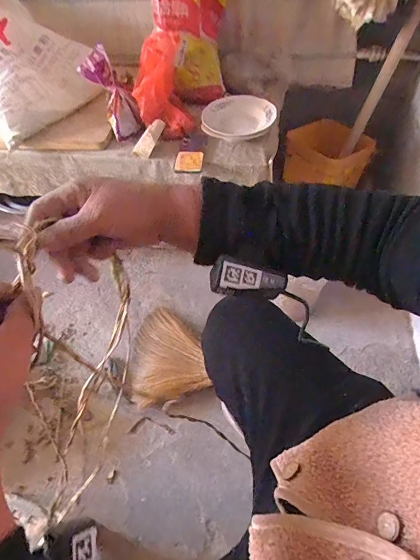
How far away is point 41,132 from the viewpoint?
3.720 feet

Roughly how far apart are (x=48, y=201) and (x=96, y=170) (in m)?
0.873

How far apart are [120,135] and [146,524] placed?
1064 millimetres

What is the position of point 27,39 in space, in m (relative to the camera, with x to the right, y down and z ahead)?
(-0.674, -0.885, 1.311)

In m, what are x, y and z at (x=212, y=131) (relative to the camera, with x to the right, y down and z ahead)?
(0.006, -0.442, 1.060)

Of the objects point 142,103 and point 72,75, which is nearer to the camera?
point 142,103

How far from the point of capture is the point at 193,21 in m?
1.244

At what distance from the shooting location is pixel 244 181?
1008 mm

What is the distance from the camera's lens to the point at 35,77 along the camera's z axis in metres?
1.162

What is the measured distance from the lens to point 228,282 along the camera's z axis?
12.64 inches

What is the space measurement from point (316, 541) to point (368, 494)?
49 mm

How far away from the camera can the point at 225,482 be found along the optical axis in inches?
35.32

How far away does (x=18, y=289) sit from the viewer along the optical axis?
0.928ft

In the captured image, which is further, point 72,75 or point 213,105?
point 72,75

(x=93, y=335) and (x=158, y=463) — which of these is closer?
(x=158, y=463)

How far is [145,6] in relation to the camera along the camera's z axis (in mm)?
1300

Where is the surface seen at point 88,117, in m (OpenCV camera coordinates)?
(-0.414, -0.553, 1.213)

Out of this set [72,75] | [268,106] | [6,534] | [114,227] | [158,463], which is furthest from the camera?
[72,75]

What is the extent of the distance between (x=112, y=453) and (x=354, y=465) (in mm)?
818

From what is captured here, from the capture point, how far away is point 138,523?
0.843m

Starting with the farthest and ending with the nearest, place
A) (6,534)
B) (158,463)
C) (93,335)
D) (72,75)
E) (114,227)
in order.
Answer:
1. (72,75)
2. (93,335)
3. (158,463)
4. (114,227)
5. (6,534)

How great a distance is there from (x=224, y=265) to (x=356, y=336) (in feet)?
3.021

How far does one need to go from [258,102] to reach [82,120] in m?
0.589
